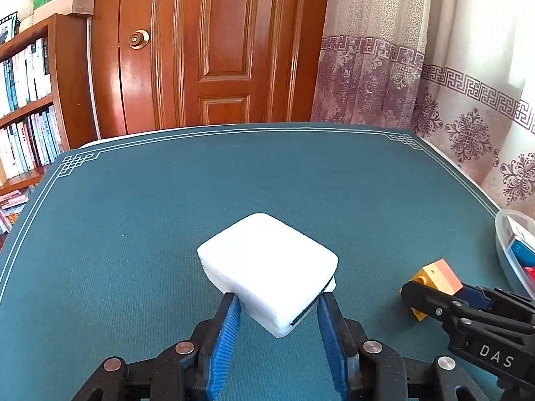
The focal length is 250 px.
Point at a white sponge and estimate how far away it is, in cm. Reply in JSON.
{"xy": [259, 259], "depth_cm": 11.5}
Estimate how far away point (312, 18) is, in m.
0.67
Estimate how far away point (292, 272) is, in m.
0.11
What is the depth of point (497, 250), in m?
0.24
